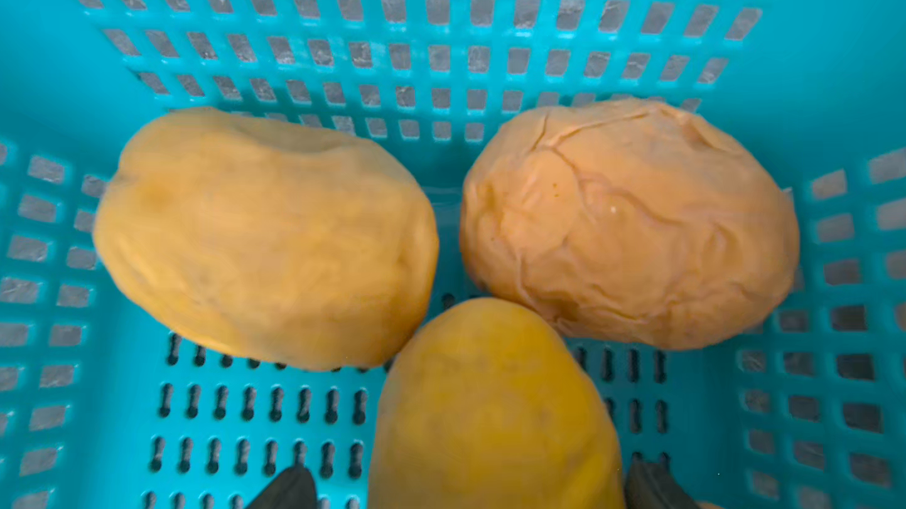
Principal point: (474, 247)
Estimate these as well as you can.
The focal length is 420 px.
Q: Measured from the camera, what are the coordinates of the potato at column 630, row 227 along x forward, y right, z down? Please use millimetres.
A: (96, 36, -4)
